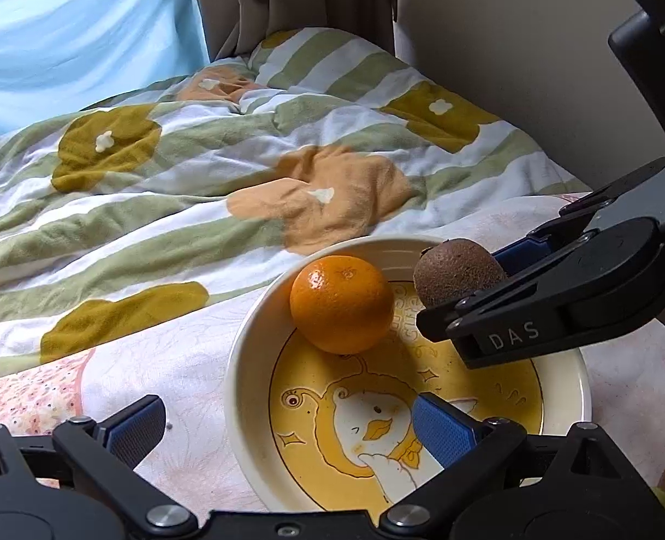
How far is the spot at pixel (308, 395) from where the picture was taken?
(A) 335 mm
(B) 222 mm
B
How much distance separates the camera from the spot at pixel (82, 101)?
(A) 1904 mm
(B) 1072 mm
B
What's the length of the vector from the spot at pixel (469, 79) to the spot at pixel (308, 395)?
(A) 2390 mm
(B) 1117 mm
B
